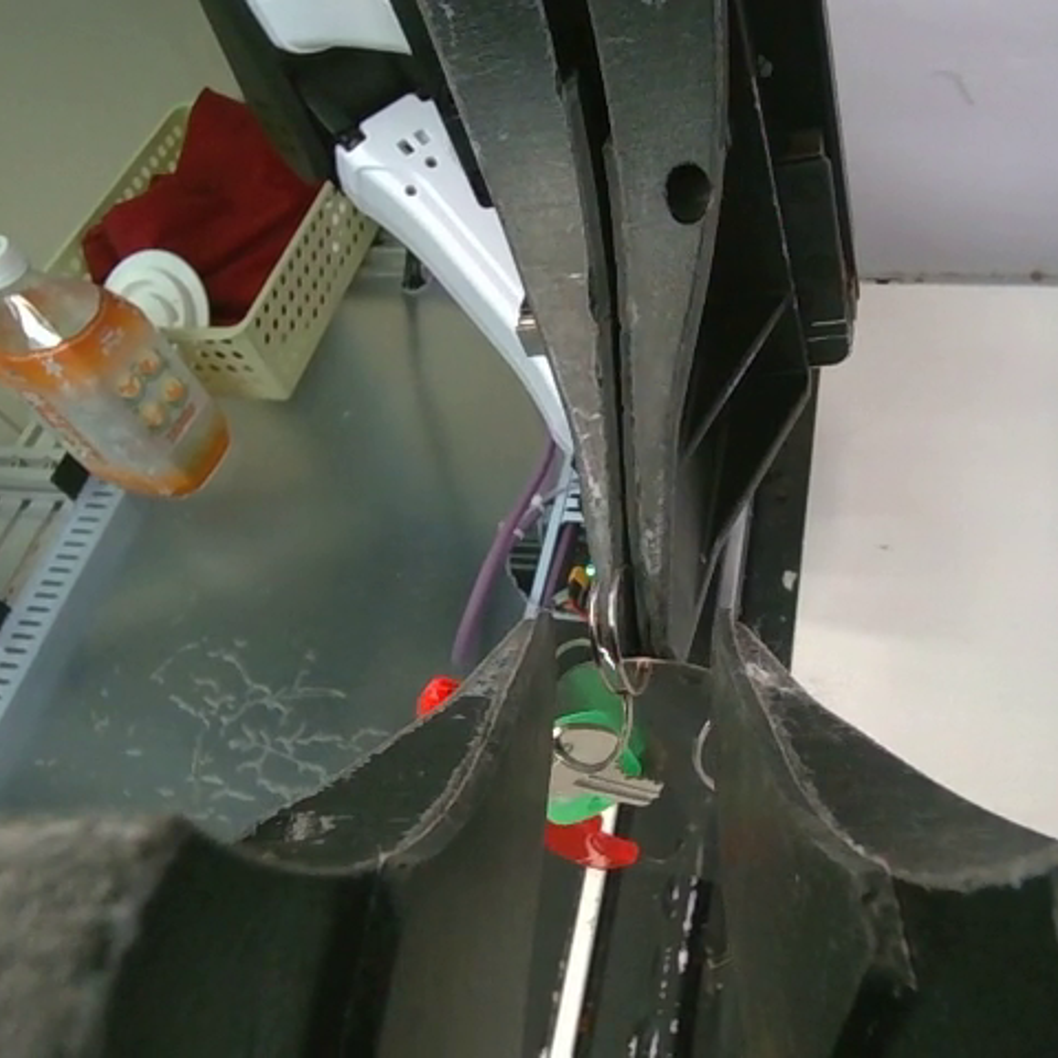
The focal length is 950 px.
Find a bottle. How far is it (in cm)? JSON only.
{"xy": [84, 358], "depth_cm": 57.8}
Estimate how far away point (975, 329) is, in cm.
67.0
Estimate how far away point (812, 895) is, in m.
0.061
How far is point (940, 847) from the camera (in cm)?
6.7
